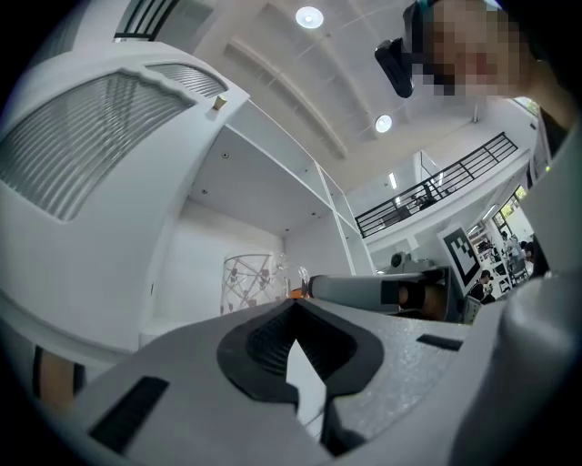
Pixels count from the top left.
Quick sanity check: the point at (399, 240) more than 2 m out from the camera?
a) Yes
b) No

a

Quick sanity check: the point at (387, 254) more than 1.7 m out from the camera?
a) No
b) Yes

b

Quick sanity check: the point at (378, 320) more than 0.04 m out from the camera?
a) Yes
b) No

a

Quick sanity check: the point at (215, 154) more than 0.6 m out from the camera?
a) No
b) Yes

a

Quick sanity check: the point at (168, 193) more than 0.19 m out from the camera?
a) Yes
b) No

b

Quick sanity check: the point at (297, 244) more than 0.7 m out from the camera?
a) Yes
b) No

b

